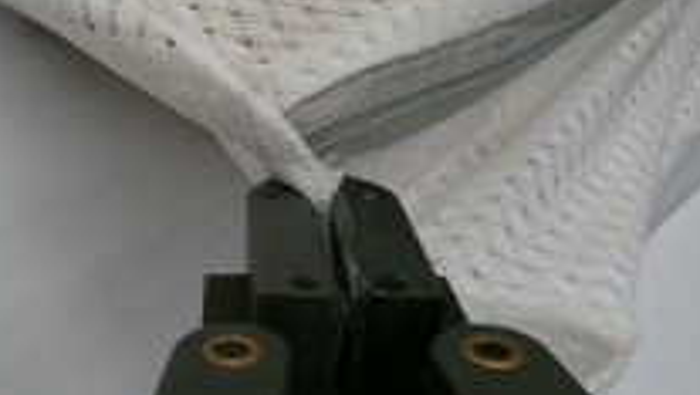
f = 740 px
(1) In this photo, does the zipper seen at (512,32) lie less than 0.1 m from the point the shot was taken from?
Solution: No.
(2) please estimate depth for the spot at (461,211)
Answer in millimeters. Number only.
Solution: 175
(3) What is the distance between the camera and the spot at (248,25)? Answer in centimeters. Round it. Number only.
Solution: 16
